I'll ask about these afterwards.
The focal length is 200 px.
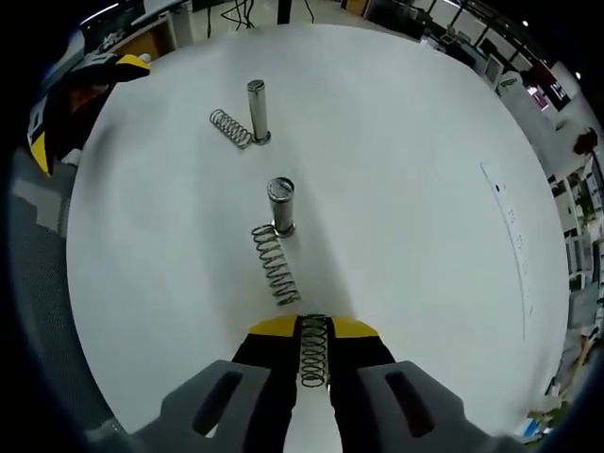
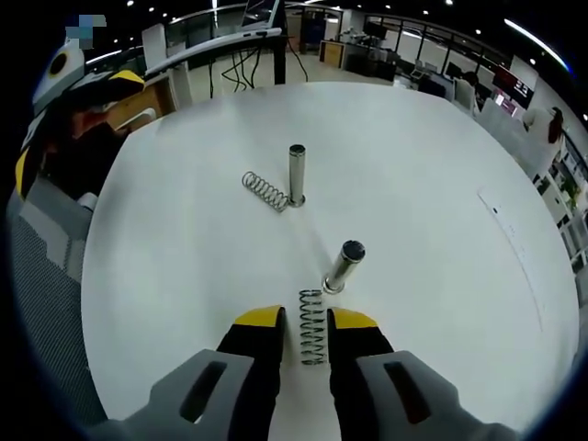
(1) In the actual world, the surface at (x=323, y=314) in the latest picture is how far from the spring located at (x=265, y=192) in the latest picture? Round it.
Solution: Approximately 12 cm
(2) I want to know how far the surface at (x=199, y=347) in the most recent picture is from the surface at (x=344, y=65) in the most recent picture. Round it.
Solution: Approximately 529 cm
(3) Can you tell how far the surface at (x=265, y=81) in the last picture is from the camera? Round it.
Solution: Approximately 267 cm
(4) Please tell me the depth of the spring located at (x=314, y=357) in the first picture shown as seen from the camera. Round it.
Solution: Approximately 12 cm
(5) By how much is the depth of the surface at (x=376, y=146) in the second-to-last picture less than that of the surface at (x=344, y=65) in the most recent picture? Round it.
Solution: 330 cm
